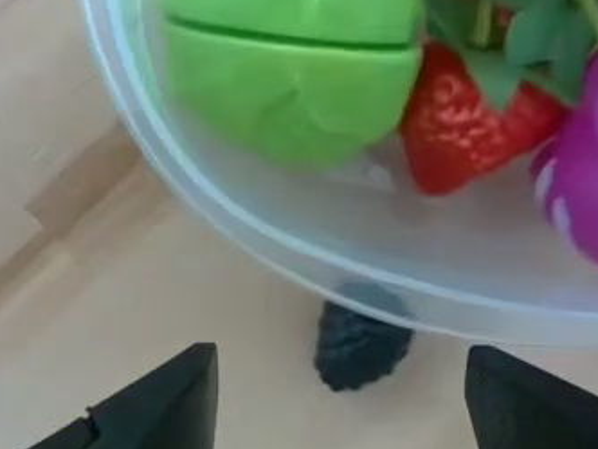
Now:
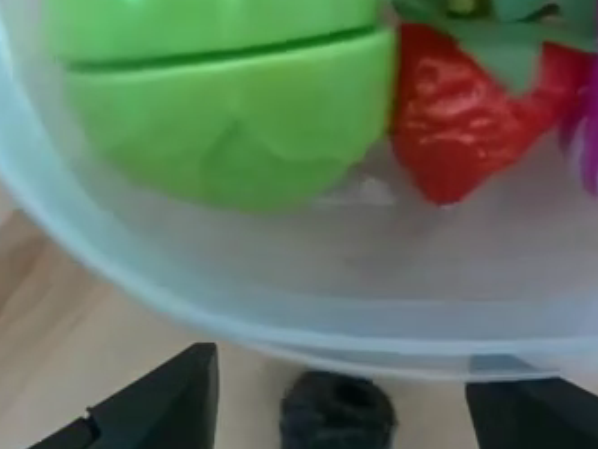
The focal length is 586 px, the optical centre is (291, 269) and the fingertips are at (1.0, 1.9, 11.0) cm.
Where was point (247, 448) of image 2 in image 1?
[291, 338]
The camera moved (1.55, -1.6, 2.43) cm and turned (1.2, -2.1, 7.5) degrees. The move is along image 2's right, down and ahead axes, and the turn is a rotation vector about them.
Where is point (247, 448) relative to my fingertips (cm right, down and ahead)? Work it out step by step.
Same point in image 1: (291, 338)
Lens distortion: small
Without the rotation = (291, 338) rotated by (-1.2, 2.1, -7.5) degrees = (322, 349)
Parallax in y = 349 - 448 = -99 px
Pixels from centre = 349 - 269 = 80 px
Depth = (focal length × move down - pixels from centre × move ahead) / parallax = (586 × (-1.6) - 80 × 2.43) / (-99) = (-937.6 - 194.4) / (-99) = -1132 / (-99) = 11.4 cm
Right of the camera = (x - centre x) × depth / focal length = (247 - 291) × 11.4 / 586 = -0.9 cm
Down from the camera = (y - centre y) × depth / focal length = (448 - 269) × 11.4 / 586 = 3.5 cm
From the fingertips = (right, down, depth) - fingertips = (-0.9, 3.5, 11.4) - (1.0, 1.9, 11.0) = (-1.9, 1.6, 0.4) cm
Would closing now pinch that exact spot? maybe
